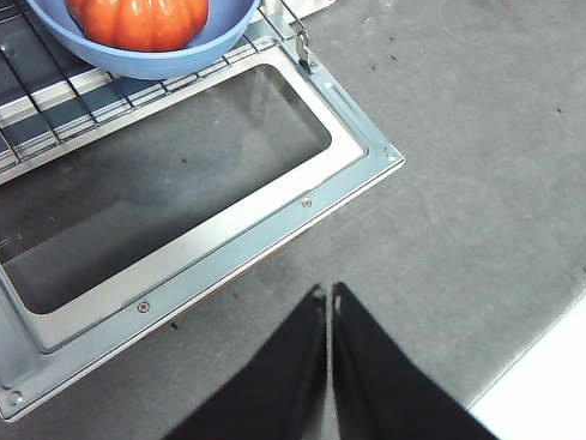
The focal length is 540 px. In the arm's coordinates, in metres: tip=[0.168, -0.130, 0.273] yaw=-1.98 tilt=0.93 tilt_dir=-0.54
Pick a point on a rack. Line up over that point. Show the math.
Rack: pixel (18, 96)
Where the gripper would land: (261, 436)
Error right in the image: about -0.185 m
Error up in the image: about 0.205 m
Image right, in the arm's axes = (cos(yaw), sin(yaw)) = (cos(-1.98), sin(-1.98)) = (-0.398, -0.917)
Image up, in the arm's axes = (-sin(yaw), cos(yaw)) = (0.917, -0.398)
Move = error right * image right + error up * image up = -0.185 * (-0.398, -0.917) + 0.205 * (0.917, -0.398) = (0.262, 0.088) m
Target = tip + move = (0.168, -0.130) + (0.262, 0.088) = (0.430, -0.042) m
Length of the move = sqrt(0.262^2 + 0.088^2) = 0.276 m
Already lined up (within 0.02 m)? 0.276 >= 0.02, so no
